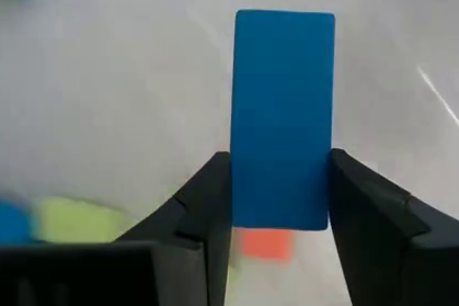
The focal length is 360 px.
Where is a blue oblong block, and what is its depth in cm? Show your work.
Position in the image: (283, 80)
Endpoints: (277, 228), (285, 11)
Apparent size = √((285 − 277)² + (228 − 11)²) = 217 px
Real size ≈ 6.4 cm
Distance from the camera = focal length × real size ÷ apparent size = 360 × 6.4 ÷ 217 = 10.6 cm
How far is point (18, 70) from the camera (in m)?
0.268
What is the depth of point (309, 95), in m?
0.105
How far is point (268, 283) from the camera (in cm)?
23.2
